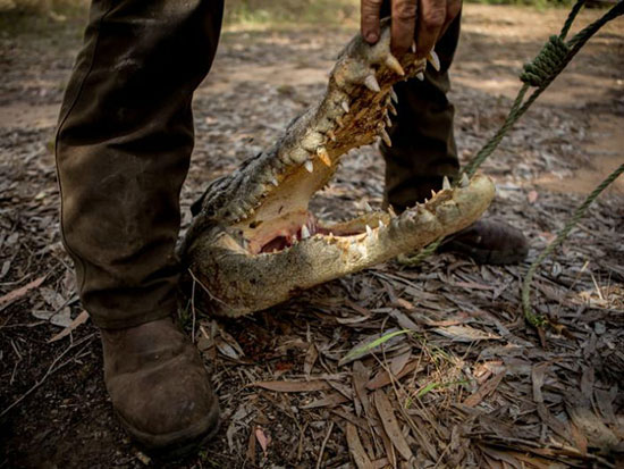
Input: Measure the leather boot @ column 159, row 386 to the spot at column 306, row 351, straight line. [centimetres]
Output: approx. 22.0 centimeters
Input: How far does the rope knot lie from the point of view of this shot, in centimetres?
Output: approx. 82.2 centimeters
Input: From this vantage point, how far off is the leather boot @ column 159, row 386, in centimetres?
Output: approx. 72.7 centimeters
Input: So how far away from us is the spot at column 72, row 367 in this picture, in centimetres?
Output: approx. 81.7 centimeters
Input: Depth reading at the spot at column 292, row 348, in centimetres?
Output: approx. 85.1 centimeters
